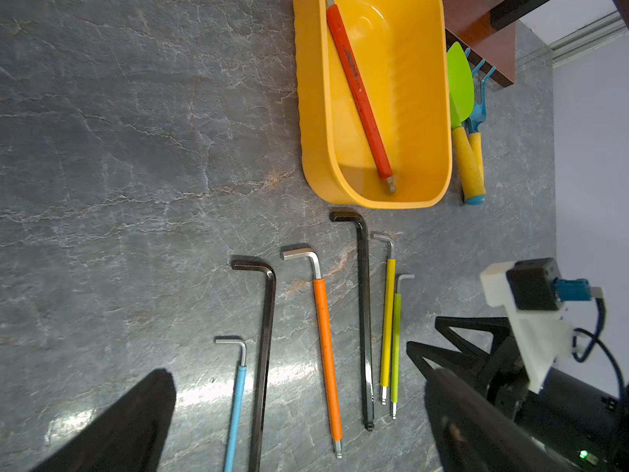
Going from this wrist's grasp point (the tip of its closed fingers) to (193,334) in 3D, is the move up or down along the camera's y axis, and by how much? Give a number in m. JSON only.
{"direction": "down", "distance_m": 0.026}

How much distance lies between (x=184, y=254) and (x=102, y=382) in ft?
0.324

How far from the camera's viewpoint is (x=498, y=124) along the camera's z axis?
1.610 feet

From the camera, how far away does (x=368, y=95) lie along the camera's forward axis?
31.1 centimetres

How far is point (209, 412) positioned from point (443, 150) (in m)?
0.324

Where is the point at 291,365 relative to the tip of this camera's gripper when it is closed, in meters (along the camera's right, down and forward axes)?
(-0.016, 0.068, 0.162)

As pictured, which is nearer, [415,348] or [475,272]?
[415,348]

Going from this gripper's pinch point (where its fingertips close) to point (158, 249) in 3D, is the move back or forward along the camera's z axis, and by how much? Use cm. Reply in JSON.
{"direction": "forward", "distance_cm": 10.1}

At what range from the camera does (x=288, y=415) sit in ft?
0.838

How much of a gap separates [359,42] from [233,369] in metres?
0.346

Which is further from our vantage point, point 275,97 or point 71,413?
point 275,97

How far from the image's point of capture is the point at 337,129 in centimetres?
28.8

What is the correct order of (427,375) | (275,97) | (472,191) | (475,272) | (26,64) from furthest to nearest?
(475,272) → (472,191) → (427,375) → (275,97) → (26,64)

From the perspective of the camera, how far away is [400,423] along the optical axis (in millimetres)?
338

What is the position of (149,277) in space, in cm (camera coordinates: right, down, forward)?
(-12.6, 3.0, 19.3)

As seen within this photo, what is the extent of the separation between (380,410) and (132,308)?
0.941 feet

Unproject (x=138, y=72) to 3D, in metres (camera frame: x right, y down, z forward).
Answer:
(-0.134, -0.116, 0.190)

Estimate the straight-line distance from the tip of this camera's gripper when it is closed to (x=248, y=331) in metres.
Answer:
0.152

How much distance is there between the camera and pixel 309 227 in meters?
0.271

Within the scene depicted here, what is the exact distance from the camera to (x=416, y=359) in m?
0.287

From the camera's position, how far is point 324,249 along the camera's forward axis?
11.05 inches

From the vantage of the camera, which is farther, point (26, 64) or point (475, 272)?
point (475, 272)

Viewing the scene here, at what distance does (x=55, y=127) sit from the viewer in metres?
0.163

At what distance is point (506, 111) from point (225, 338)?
590 millimetres

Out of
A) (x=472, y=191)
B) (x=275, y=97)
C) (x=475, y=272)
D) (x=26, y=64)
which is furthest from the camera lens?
(x=475, y=272)

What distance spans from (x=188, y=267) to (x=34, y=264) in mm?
94

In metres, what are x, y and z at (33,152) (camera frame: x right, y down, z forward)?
(-0.183, -0.051, 0.158)
